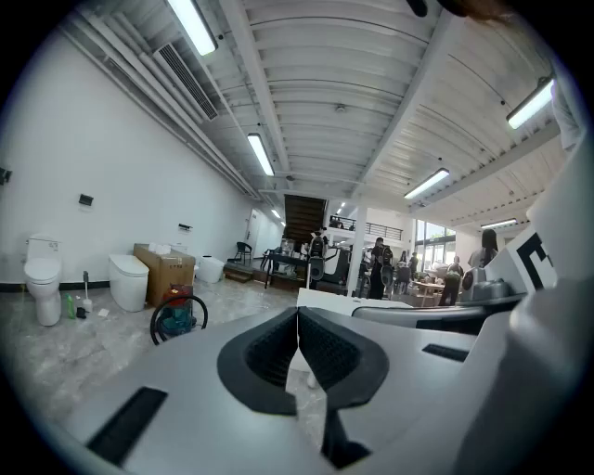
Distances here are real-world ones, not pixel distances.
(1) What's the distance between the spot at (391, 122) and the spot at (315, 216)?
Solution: 11.5 feet
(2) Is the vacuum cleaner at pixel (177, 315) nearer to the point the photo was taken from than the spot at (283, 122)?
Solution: Yes
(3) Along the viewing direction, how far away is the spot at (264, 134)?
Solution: 6.9 feet
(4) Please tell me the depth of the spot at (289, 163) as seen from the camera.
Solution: 9.5 feet
